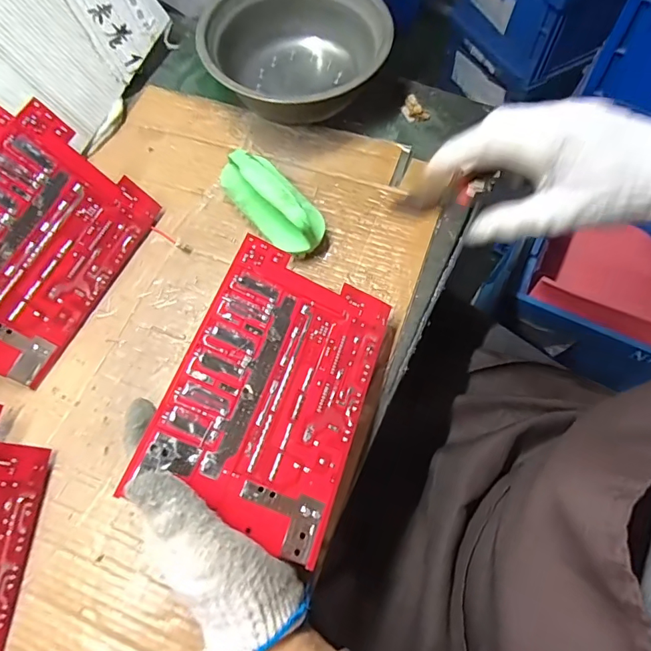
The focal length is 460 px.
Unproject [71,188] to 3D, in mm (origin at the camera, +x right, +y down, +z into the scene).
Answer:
(-215, -116, 387)

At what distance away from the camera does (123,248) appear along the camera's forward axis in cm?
42.1

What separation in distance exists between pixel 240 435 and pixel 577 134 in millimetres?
295

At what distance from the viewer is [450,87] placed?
1502mm

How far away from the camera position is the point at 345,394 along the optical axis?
0.335 meters

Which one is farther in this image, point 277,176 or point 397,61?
point 397,61

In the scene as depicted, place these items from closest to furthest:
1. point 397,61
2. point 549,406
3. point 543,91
point 549,406 → point 543,91 → point 397,61

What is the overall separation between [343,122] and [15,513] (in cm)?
45.1

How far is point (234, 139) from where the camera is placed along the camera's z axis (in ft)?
1.583

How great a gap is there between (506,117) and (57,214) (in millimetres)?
359

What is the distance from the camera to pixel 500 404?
0.486 meters

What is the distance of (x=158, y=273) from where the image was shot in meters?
0.421

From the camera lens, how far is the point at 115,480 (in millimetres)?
351

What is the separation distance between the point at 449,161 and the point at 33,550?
40.4cm

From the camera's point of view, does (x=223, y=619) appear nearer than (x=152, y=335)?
Yes

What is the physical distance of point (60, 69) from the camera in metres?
0.446

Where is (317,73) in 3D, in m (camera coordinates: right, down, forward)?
(-0.010, -0.289, 0.524)

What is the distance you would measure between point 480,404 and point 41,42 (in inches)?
22.09

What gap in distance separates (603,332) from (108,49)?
2.222ft

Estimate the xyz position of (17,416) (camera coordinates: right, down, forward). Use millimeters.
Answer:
(-250, 74, 371)

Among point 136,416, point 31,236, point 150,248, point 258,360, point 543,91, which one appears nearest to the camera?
point 136,416

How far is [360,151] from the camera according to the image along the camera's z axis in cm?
47.0

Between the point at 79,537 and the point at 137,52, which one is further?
the point at 137,52
